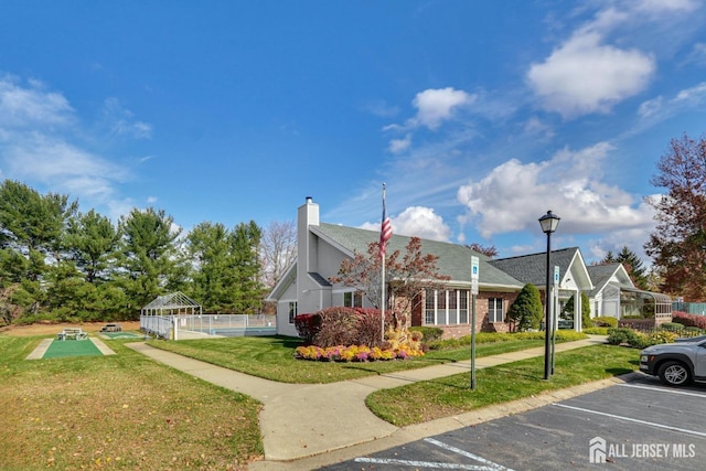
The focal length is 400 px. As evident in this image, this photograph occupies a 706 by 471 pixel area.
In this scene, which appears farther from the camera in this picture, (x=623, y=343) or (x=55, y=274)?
(x=55, y=274)

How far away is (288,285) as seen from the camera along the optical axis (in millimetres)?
25172

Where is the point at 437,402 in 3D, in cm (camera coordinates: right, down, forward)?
(164, 324, 782)

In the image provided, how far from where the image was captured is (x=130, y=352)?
1673 cm

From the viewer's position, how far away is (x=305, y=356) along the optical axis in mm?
13391

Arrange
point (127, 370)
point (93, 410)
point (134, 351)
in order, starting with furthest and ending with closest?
1. point (134, 351)
2. point (127, 370)
3. point (93, 410)

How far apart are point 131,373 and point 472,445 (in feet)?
31.3

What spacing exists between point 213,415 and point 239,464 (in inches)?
82.4

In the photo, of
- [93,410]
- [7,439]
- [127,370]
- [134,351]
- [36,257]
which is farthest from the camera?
[36,257]

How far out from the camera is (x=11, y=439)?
5.68 meters

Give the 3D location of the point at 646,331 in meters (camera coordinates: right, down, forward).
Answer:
(14.96, 4.89, 20.48)

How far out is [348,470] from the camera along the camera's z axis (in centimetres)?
497

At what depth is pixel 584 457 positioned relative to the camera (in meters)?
5.46

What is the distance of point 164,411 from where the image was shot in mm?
7082

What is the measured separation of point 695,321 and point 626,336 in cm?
1953

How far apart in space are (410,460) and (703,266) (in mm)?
29388

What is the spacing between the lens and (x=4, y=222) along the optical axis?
36594 millimetres

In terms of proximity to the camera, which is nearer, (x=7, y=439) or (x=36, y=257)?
(x=7, y=439)

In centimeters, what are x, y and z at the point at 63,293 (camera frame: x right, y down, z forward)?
(-2671, 539, 3712)

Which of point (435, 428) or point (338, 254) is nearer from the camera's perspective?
point (435, 428)

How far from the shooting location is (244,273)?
44906mm

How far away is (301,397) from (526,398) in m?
4.73

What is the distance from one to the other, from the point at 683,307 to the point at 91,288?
57117mm
